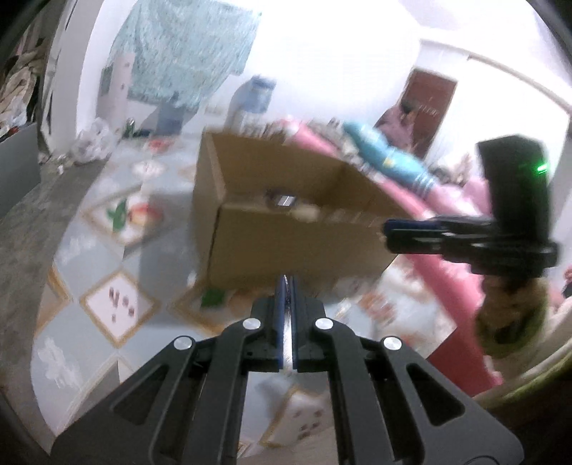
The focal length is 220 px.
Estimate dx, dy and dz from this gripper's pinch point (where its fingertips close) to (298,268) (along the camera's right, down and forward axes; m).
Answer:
(0.012, 0.009, 0.106)

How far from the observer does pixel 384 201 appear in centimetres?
35.2

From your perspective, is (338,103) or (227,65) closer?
(227,65)

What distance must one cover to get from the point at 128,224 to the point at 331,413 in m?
0.316

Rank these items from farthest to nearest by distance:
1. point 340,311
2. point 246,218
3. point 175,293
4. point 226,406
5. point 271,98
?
point 271,98
point 340,311
point 175,293
point 246,218
point 226,406

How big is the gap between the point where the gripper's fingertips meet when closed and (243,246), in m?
0.068

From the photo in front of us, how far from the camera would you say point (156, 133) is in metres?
1.643

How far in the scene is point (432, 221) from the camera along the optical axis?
0.528 feet

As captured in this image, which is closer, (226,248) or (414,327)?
(226,248)

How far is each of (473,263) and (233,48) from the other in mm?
2274

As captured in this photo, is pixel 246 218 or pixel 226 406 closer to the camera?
pixel 226 406

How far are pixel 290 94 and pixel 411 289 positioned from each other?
229.3cm

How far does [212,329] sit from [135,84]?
7.168 ft

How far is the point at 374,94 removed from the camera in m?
2.418

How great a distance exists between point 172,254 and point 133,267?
0.168ft

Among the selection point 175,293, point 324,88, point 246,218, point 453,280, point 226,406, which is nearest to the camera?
point 226,406

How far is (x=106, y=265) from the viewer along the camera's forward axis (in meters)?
0.176

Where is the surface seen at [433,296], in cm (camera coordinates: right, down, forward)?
(28.1, 13.3, 34.1)

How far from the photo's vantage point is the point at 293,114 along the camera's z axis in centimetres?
219.7

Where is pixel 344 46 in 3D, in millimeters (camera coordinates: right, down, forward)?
(649, -2087, 1818)

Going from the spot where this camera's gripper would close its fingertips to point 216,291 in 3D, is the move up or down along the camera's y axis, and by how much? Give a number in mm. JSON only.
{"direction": "down", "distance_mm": 32}

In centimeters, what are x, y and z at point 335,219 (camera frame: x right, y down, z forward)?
(4.5, -0.8, 20.2)

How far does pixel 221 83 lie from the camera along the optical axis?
169.3cm

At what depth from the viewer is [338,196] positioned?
0.452 metres

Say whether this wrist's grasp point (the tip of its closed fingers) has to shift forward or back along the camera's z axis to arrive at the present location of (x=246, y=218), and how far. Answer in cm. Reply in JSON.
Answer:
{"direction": "forward", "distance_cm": 3.4}

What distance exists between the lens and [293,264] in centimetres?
22.8

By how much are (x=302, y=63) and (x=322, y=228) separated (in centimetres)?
237.6
